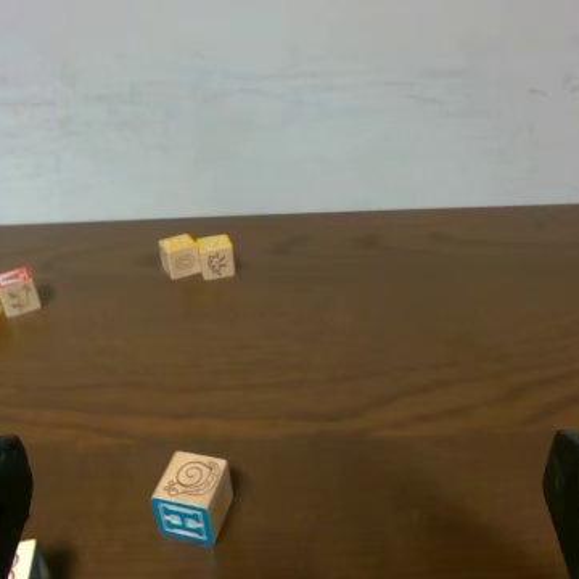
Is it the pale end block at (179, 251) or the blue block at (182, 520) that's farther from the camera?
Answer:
the pale end block
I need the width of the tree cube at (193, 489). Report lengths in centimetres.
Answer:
~3.9 cm
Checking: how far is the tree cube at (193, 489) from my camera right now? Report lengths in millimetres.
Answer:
~257 mm
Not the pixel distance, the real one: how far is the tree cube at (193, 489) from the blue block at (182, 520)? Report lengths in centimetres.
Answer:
~1.6 cm
